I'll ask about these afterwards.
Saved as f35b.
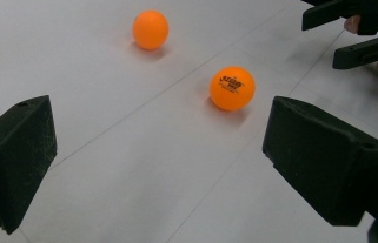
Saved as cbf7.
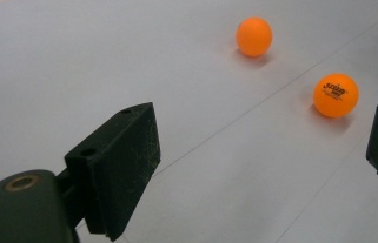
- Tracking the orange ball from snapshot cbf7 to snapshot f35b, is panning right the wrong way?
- Yes.
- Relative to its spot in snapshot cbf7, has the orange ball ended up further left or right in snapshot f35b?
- Left.
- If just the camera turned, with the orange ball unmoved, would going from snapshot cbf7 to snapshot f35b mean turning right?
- Yes.
